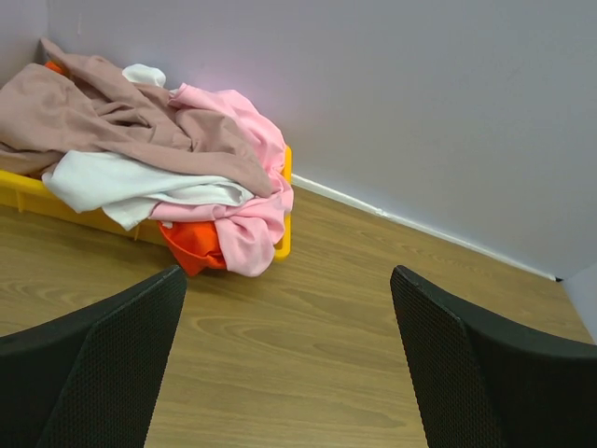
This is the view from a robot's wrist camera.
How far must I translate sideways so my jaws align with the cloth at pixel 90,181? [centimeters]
21 centimetres to the left
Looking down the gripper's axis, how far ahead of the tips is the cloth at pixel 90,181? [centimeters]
19 centimetres
